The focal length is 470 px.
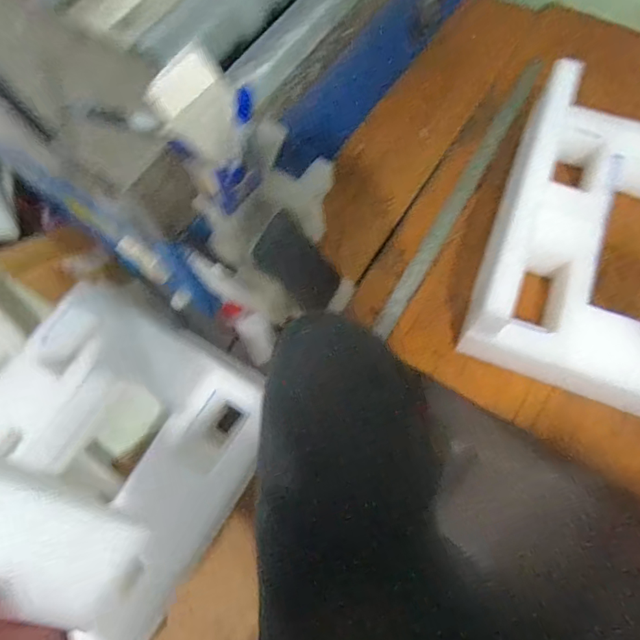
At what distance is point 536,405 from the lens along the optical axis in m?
0.64

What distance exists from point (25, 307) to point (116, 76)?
752 mm

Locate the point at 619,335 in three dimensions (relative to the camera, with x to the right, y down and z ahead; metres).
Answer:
(0.381, 0.019, 0.592)

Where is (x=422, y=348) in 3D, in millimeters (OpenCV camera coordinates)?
(146, 40, 664)

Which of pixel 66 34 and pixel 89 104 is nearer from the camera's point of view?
pixel 89 104

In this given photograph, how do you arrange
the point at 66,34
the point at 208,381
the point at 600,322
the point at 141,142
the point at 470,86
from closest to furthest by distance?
the point at 141,142, the point at 66,34, the point at 600,322, the point at 208,381, the point at 470,86

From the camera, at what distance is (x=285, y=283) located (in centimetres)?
60.9

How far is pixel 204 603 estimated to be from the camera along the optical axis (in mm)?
886

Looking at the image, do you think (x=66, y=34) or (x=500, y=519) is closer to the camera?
(x=66, y=34)

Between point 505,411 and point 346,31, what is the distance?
563 mm

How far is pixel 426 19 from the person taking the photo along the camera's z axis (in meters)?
0.81

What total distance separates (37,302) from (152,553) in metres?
0.66

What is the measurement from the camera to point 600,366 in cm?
60.6

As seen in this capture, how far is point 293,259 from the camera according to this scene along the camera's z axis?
60.8 centimetres

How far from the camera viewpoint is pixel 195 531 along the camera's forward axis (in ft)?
2.27

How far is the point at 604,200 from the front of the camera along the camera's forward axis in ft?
2.20

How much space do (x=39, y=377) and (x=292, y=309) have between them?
446 mm

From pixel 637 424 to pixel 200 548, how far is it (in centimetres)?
63.1

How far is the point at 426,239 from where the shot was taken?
733mm

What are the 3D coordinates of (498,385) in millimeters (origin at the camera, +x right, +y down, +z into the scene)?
(250, 92, 652)

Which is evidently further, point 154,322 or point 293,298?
point 154,322

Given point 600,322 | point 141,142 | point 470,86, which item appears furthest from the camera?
point 470,86

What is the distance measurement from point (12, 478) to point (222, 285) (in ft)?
1.08
